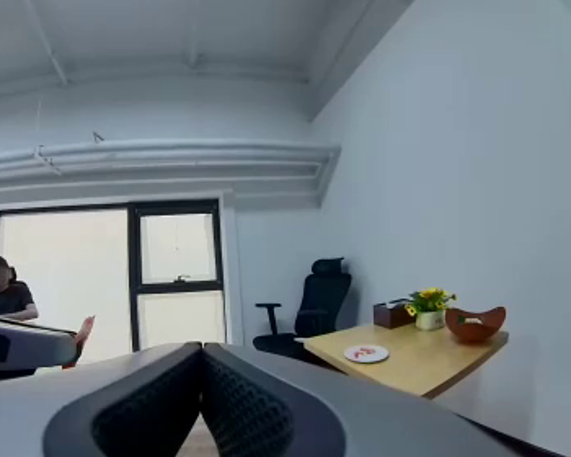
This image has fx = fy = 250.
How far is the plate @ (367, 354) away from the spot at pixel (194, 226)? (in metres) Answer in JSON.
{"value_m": 2.071}
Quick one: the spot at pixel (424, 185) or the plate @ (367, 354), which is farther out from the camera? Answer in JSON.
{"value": "spot at pixel (424, 185)"}
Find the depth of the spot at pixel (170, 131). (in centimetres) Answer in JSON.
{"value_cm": 205.4}
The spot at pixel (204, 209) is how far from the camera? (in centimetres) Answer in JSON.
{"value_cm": 246.6}
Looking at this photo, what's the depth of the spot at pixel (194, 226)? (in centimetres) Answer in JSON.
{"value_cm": 243.7}
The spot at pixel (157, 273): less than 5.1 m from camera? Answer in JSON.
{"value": true}
